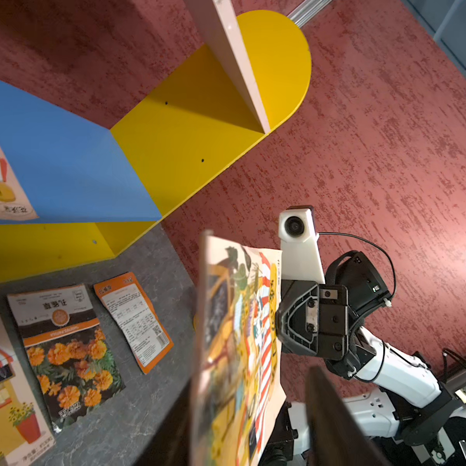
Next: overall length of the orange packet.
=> ~175 millimeters.
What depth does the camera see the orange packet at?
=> ~507 millimeters.
